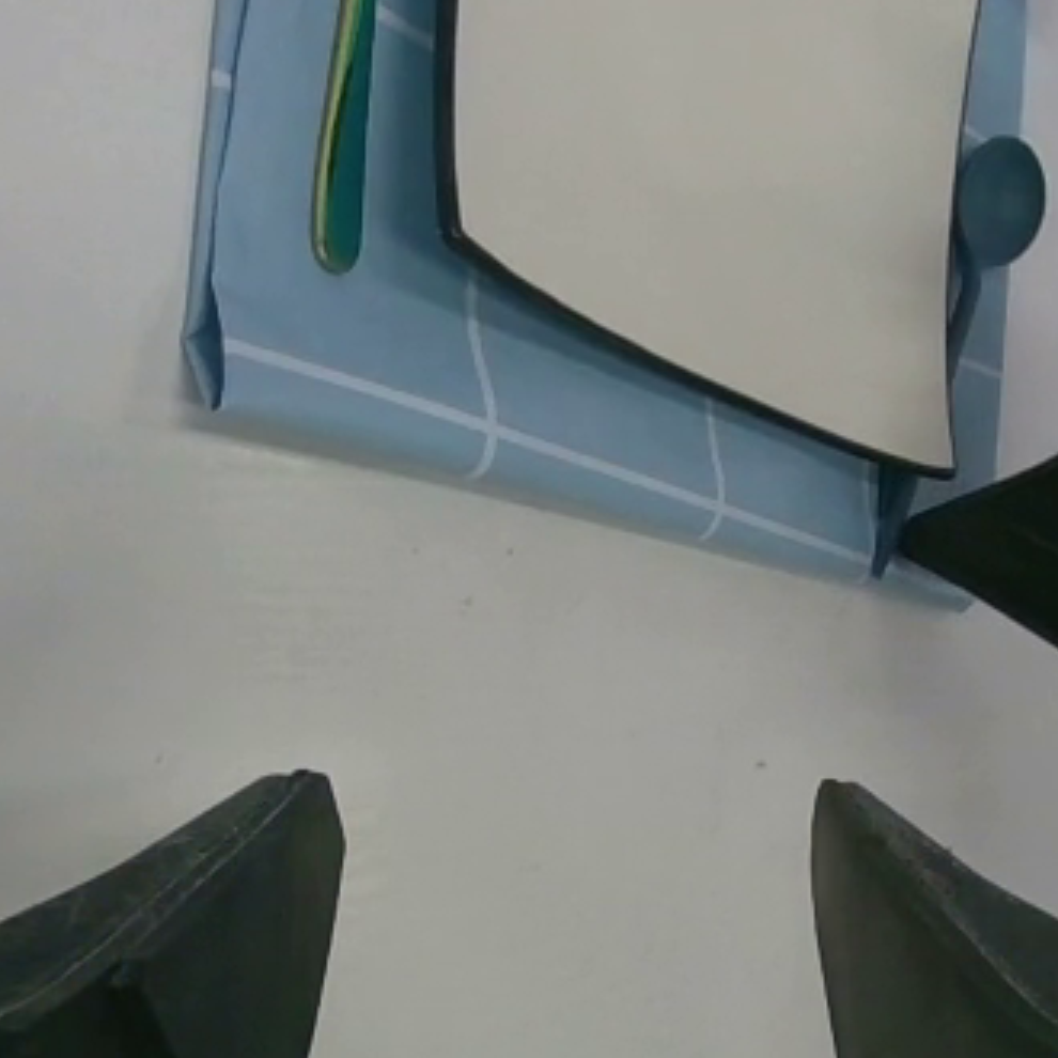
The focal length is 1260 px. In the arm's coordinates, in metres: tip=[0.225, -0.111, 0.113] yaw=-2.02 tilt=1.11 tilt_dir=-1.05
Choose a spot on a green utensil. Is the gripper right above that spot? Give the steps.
Green utensil: pixel (344, 104)
Where the gripper would land: (125, 723)
Offset right in the picture ≈ 0.045 m
Offset up in the picture ≈ 0.119 m
Picture right, in the arm's axes = (cos(yaw), sin(yaw)) = (cos(-2.02), sin(-2.02)) = (-0.434, -0.901)
Picture up, in the arm's axes = (-sin(yaw), cos(yaw)) = (0.901, -0.434)
Move = offset right × picture right + offset up × picture up = 0.045 × (-0.434, -0.901) + 0.119 × (0.901, -0.434) = (0.088, -0.092) m
New position = tip + move = (0.225, -0.111) + (0.088, -0.092) = (0.313, -0.203) m
Length of the move = √(0.088² + (-0.092)²) = 0.127 m
Lined up (within 0.02 m)? 0.127 ≥ 0.02, so no
